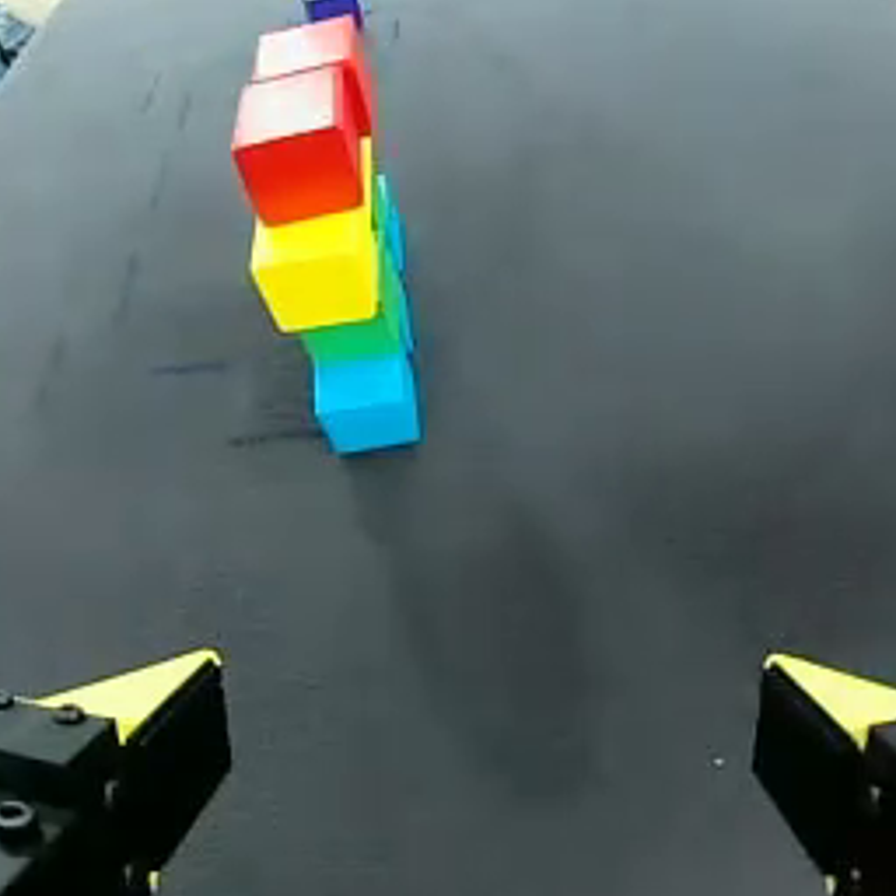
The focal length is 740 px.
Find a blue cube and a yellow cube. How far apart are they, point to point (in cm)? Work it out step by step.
Blue cube: pixel (365, 397), depth ~ 24.1 cm
Yellow cube: pixel (309, 267), depth ~ 19.7 cm
Difference in the image plane ~ 3.7 cm
Depth difference = 24.1 - 19.7 = 4.4 cm
Straight-line distance = sqrt(difference in the image plane**2 + depth difference**2) = sqrt(3.7**2 + 4.4**2) = 5.7 cm
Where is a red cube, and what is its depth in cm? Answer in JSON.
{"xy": [295, 145], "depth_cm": 18.2}
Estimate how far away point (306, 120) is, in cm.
18.1
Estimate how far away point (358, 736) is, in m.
0.211
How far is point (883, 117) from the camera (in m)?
0.333
